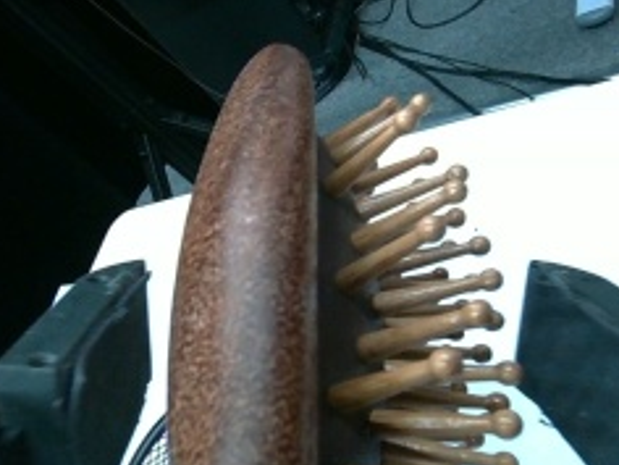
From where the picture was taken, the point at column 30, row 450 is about 67 mm away.
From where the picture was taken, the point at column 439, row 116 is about 1345 mm away.
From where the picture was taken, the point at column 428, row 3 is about 1602 mm away.
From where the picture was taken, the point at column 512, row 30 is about 1353 mm away.
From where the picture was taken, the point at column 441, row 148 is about 370 mm away.
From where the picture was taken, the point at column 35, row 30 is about 1218 mm away.
